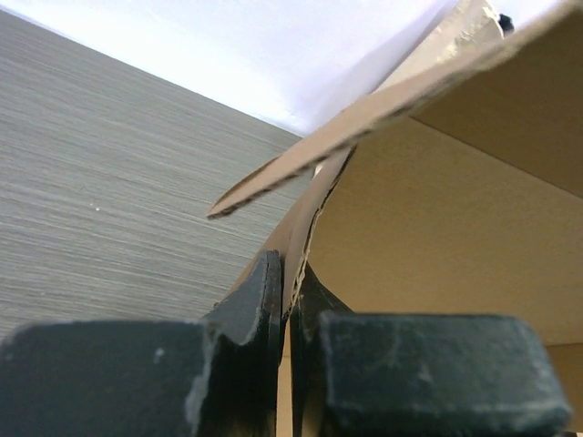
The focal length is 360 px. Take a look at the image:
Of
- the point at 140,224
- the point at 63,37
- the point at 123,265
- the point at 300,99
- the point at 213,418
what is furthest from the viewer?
the point at 300,99

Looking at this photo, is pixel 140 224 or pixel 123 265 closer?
pixel 123 265

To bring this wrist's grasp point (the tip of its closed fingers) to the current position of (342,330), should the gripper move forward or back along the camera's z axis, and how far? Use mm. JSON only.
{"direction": "back", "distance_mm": 115}

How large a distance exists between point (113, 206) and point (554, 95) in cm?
30.7

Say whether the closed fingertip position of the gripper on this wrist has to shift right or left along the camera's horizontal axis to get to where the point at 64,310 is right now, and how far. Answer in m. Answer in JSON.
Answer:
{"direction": "left", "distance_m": 0.150}

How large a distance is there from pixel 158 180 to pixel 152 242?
73 mm

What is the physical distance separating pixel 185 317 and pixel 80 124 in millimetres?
216

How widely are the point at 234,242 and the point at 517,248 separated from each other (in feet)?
0.777

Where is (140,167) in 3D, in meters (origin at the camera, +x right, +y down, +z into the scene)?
(-0.147, -0.051, 0.344)

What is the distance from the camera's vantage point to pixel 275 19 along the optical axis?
43.8cm

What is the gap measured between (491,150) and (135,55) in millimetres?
446

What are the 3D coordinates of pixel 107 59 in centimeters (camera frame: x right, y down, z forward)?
(-21.9, -19.0, 41.8)

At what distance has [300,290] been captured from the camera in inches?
4.03

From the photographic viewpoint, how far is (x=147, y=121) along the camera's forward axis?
0.388 meters

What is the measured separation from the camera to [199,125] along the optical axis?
1.407ft

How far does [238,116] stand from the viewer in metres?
0.481

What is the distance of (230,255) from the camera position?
1.098 feet

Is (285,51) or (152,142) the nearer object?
(152,142)

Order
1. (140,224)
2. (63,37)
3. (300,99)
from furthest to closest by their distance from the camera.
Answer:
(300,99)
(63,37)
(140,224)

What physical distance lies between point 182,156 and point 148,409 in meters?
0.379

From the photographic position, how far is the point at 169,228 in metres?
0.320

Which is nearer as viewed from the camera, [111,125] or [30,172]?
[30,172]

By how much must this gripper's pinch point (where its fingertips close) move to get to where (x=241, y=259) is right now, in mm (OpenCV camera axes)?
(-44, 18, 190)

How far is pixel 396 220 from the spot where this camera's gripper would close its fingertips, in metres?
0.059

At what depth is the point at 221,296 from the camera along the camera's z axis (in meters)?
0.305

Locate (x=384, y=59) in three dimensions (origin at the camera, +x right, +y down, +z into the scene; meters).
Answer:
(0.126, -0.220, 0.486)

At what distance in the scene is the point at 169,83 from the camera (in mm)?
450
